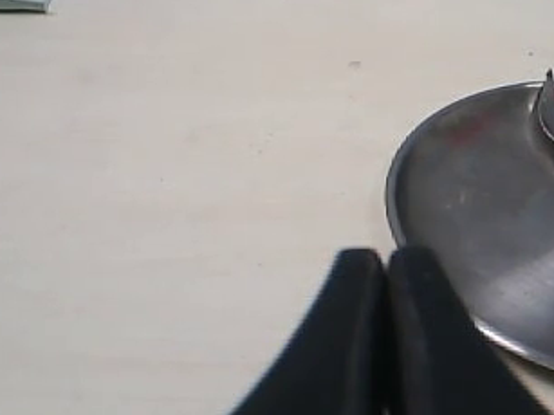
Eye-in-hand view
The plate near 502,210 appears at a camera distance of 410 millimetres.
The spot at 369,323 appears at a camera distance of 96 millimetres.
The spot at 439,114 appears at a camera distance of 448 millimetres.
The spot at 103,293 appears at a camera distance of 387 millimetres.
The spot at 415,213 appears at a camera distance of 400 millimetres.
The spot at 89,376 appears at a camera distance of 355 millimetres.
